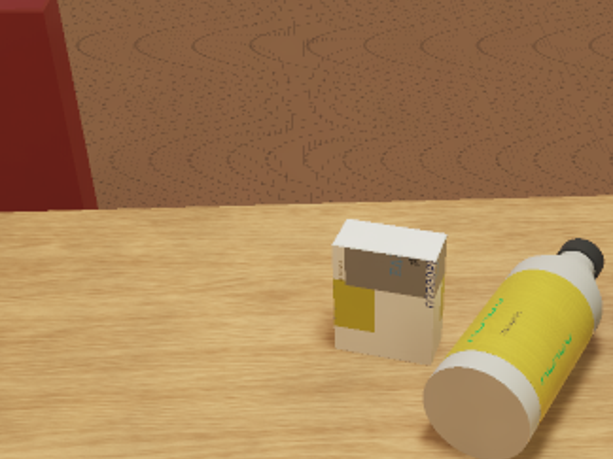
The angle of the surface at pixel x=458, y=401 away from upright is 0°.
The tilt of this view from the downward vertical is 58°.
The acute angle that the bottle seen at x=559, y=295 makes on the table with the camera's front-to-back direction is 33°.
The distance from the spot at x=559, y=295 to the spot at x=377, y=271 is 10.5 centimetres.
